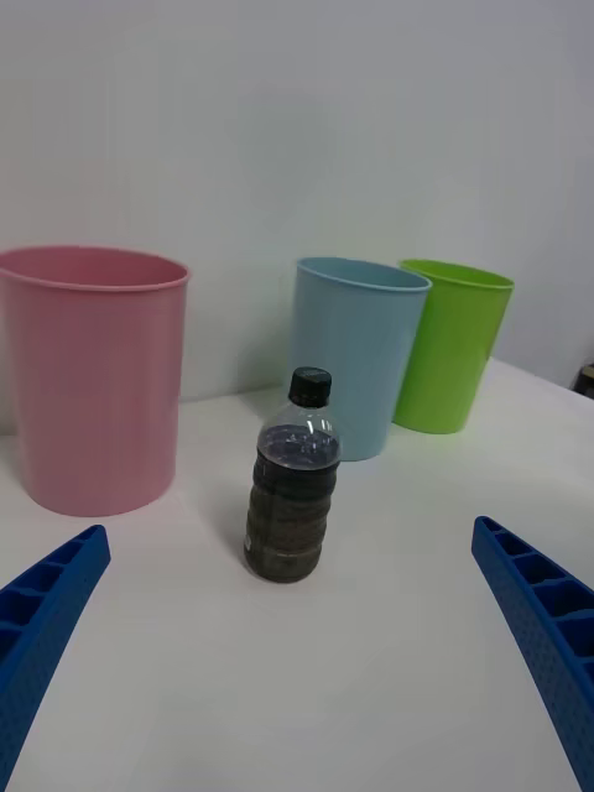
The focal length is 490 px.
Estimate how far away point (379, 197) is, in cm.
71.4
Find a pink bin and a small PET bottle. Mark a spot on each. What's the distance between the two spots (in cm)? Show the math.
Pink bin: at (90, 374), depth ≈ 39.4 cm
Small PET bottle: at (291, 498), depth ≈ 37.6 cm
Gap across the image ≈ 18.9 cm
Depth gap = 39.4 - 37.6 = 1.8 cm
Straight-line distance = √(gap across the image² + depth gap²) = √(18.9² + 1.8²) = 19.0 cm
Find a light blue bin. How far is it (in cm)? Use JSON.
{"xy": [357, 353], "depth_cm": 54.6}
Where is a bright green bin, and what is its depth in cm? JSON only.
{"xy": [452, 343], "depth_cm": 64.9}
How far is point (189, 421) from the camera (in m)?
0.65
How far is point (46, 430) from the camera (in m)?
0.42
